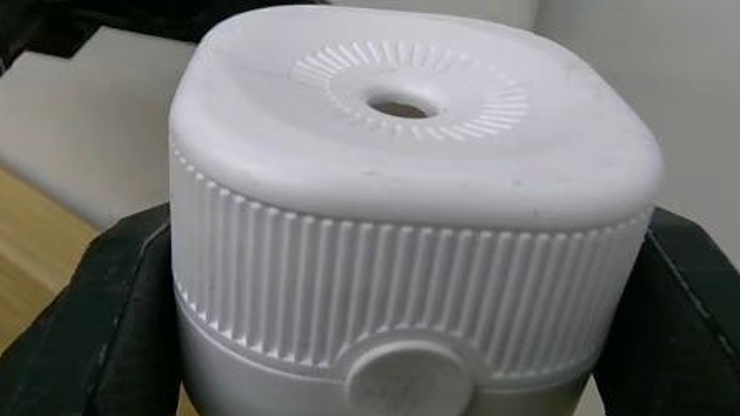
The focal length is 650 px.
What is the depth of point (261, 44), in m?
0.094
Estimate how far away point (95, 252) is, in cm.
7.7
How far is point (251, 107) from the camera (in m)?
0.071
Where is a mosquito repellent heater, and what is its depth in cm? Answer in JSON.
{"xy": [413, 248], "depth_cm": 6.2}
